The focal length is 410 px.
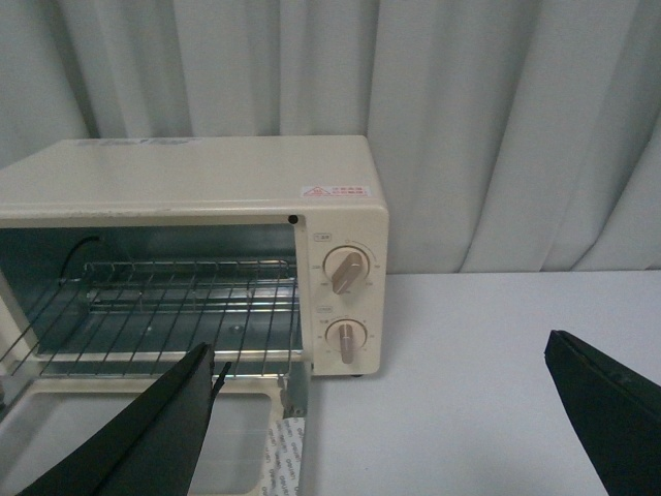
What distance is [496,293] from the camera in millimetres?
556

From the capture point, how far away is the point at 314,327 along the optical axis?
36.4 centimetres

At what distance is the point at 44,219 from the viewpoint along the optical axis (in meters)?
0.306

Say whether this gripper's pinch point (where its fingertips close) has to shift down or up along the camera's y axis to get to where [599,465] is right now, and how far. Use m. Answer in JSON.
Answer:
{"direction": "down", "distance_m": 0.022}

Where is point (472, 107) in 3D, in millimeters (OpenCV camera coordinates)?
(158, -162, 458)

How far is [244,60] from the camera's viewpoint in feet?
1.401

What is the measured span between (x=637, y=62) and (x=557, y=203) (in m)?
0.164

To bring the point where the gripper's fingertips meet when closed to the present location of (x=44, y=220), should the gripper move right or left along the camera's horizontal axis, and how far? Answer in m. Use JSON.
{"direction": "left", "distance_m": 0.223}

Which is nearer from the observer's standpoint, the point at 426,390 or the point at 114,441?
the point at 114,441

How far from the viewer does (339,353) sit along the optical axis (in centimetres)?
38.1

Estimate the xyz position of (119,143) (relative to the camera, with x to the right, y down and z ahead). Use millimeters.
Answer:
(-236, -123, 456)

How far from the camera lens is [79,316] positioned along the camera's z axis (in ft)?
1.471

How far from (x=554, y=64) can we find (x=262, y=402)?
1.458 ft

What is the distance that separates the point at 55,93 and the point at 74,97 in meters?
0.018

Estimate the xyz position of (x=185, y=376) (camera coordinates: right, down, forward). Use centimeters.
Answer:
(-3.0, 2.5, 8.4)

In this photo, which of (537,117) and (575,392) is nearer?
(575,392)

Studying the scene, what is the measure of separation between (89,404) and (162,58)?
36.2 centimetres

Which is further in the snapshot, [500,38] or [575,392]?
[500,38]

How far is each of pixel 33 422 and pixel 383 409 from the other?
12.96 inches

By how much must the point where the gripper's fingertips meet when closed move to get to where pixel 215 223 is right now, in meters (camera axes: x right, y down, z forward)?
(-0.096, -0.045, 0.215)

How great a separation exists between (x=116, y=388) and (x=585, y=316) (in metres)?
0.545

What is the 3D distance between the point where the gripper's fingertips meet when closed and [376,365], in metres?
0.307

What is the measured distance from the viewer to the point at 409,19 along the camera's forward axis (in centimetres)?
40.2

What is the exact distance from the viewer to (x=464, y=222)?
54.3 centimetres

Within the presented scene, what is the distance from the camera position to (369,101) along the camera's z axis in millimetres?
465

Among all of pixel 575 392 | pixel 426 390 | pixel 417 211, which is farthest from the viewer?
pixel 417 211

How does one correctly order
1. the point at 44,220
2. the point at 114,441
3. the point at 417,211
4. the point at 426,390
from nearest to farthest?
the point at 114,441 < the point at 44,220 < the point at 426,390 < the point at 417,211
